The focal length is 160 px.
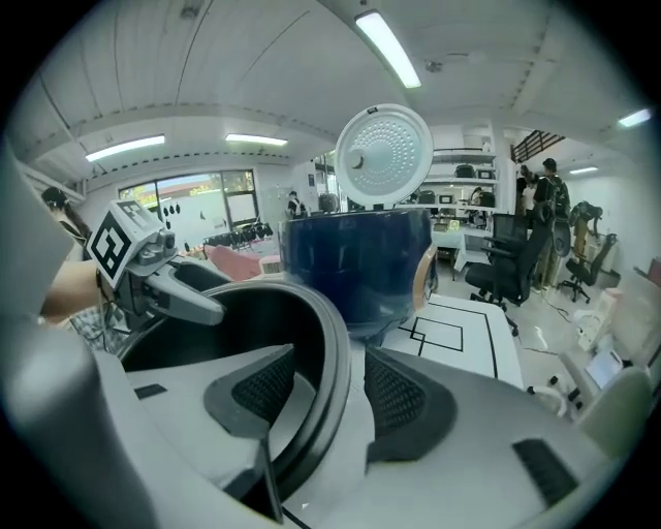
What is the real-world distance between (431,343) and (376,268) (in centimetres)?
18.4

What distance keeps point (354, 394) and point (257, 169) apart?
4.874 metres

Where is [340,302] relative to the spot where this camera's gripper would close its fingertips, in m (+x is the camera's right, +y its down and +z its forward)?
(0.018, -0.009, 0.095)

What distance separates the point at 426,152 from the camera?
0.259 metres

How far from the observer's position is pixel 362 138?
1.108 feet

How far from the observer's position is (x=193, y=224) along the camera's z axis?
2.871 metres

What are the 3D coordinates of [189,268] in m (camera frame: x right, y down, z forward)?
(-0.201, -0.001, 0.174)

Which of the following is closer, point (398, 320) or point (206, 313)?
point (206, 313)

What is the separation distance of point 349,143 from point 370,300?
0.424 meters

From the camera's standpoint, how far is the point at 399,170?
12.49 inches

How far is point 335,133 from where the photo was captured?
9.637 feet

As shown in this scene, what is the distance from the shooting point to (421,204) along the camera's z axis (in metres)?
2.467

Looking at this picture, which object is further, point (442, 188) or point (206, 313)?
point (442, 188)

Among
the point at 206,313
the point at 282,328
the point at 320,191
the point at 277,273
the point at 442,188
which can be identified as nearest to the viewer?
the point at 206,313

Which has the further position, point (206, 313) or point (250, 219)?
point (250, 219)

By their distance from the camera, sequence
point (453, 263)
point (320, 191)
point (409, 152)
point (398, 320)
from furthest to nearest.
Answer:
point (320, 191)
point (453, 263)
point (409, 152)
point (398, 320)

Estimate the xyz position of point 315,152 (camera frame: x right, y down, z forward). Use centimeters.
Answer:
(-44.0, -314.8, 360.5)

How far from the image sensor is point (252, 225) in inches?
115.44

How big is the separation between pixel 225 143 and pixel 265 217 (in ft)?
6.854

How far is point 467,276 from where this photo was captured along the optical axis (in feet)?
3.589

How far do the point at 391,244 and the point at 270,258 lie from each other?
51.7cm

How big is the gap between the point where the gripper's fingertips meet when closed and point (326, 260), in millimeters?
105

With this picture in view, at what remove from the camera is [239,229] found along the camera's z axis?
2723 mm

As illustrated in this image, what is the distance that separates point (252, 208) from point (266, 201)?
0.438m

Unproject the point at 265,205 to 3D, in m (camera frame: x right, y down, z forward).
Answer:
(-1.817, -1.765, 3.921)

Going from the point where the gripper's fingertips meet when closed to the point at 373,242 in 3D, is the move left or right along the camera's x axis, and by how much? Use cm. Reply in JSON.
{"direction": "right", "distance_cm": 5.4}

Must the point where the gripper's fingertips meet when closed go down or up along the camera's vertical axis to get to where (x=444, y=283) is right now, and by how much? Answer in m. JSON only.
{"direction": "down", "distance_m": 0.147}
